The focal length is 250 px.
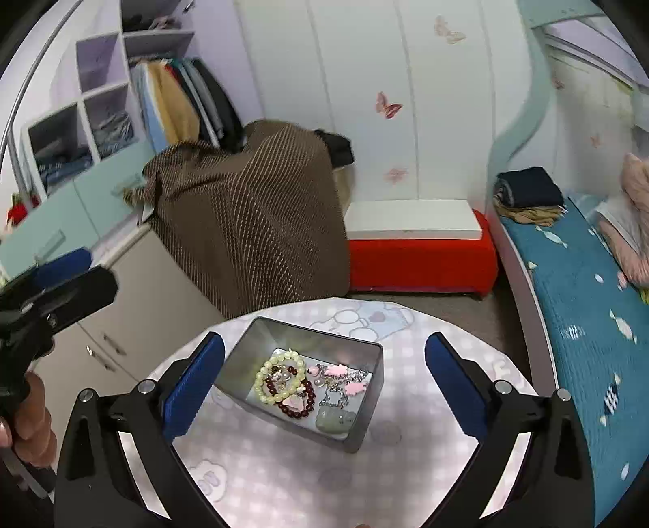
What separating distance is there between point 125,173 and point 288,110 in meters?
0.816

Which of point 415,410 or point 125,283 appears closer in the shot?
point 415,410

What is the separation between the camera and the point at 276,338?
0.931 feet

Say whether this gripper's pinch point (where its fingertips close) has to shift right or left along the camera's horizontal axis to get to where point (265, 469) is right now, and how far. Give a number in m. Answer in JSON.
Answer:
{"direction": "left", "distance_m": 0.060}

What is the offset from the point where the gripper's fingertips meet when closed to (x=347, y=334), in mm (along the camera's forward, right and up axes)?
(177, 28, -50)

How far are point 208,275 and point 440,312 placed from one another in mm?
1031

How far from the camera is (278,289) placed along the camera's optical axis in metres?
0.702

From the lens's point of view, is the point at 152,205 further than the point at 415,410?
Yes

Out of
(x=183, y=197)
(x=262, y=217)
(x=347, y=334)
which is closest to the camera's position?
(x=347, y=334)

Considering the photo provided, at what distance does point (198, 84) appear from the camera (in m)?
0.815

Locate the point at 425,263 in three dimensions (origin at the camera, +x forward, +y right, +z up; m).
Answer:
(1.027, 0.440, 0.005)

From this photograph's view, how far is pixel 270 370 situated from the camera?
28.1 centimetres

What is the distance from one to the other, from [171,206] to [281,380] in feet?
2.232

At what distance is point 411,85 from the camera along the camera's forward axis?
0.857 m

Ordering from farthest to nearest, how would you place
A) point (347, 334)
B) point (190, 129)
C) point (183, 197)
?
1. point (190, 129)
2. point (183, 197)
3. point (347, 334)

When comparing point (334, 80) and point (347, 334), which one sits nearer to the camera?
point (347, 334)

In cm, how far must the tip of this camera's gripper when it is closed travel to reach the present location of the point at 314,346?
13.7

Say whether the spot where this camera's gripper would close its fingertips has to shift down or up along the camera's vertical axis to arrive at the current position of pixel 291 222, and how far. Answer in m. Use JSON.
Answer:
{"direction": "up", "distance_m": 0.158}

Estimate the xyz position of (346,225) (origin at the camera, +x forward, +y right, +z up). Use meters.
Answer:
(1.138, 0.103, 0.181)

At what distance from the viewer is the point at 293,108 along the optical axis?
3.497 ft

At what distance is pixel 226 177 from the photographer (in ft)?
1.845

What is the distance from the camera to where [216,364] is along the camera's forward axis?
0.102m

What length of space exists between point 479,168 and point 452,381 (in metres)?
1.272

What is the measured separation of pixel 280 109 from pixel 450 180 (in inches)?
36.51

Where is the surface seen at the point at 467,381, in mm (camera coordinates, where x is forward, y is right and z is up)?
(74, 53, -43)

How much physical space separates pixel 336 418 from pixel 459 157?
1217 mm

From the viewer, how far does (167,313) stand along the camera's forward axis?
79.5cm
